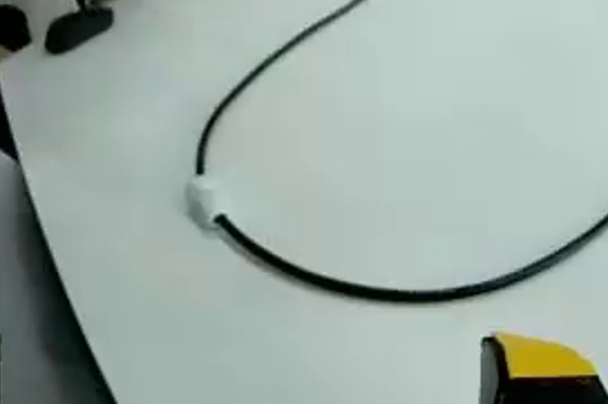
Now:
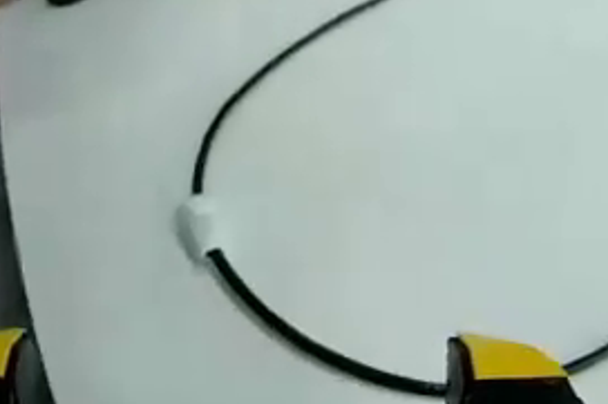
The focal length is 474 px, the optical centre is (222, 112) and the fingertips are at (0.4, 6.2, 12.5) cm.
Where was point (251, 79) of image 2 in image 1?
[238, 86]
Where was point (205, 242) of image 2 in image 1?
[211, 210]
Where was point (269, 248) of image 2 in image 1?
[268, 212]
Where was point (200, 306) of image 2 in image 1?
[212, 262]
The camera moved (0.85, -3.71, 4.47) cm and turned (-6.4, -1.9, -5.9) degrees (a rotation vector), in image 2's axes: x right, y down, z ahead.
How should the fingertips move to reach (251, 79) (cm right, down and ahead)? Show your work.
In image 1: (238, 86)
Lens distortion: small
With the camera's turn undone = (238, 86) rotated by (6.4, 1.9, 5.9) degrees = (259, 35)
Parallax in y = 35 - 79 = -44 px
Pixels from centre = 35 - 112 = -77 px
Depth = (focal length * move down - pixels from centre * move ahead) / parallax = (474 * (-3.71) - (-77) * 4.47) / (-44) = (-1758.54 - (-344.19)) / (-44) = -1414.35 / (-44) = 32.1 cm
Right of the camera = (x - centre x) * depth / focal length = (251 - 222) * 32.1 / 474 = 2.0 cm
Down from the camera = (y - centre y) * depth / focal length = (79 - 112) * 32.1 / 474 = -2.2 cm
From the fingertips = (right, down, depth) - fingertips = (2.0, -2.2, 32.1) - (0.4, 6.2, 12.5) = (1.6, -8.4, 19.6) cm
Between the fingers? no
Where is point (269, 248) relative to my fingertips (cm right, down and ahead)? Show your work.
In image 1: (268, 212)
Lens distortion: small
With the camera's turn undone = (268, 212) rotated by (6.4, 1.9, 5.9) degrees = (275, 163)
Parallax in y = 163 - 248 = -85 px
Pixels from centre = 163 - 112 = 51 px
Depth = (focal length * move down - pixels from centre * move ahead) / parallax = (474 * (-3.71) - 51 * 4.47) / (-85) = (-1758.54 - 227.97) / (-85) = -1986.51 / (-85) = 23.4 cm
Right of the camera: about 2.4 cm
Down from the camera: about 7.0 cm
From the fingertips = (right, down, depth) - fingertips = (2.4, 7.0, 23.4) - (0.4, 6.2, 12.5) = (2.0, 0.8, 10.9) cm
Between the fingers? no
